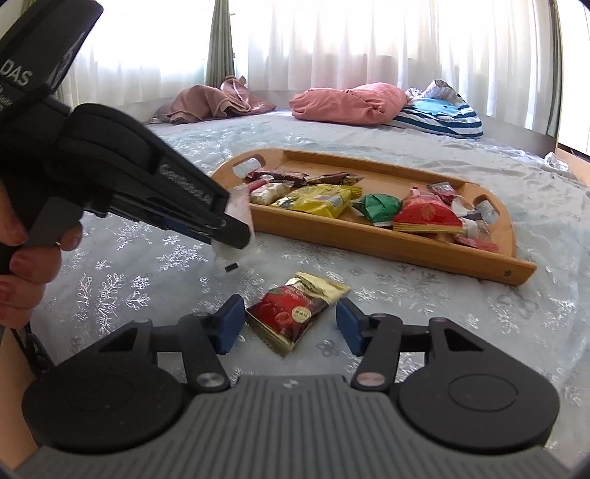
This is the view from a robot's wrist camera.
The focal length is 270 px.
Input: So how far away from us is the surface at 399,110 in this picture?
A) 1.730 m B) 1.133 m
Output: B
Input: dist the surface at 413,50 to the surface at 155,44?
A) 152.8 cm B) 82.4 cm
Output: A
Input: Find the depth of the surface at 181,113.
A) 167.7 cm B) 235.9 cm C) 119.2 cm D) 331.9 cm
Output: C
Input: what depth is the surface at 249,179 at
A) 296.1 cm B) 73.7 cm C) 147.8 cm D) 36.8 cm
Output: D
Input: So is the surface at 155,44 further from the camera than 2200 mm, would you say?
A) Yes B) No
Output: B
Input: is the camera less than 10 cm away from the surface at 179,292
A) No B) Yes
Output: A
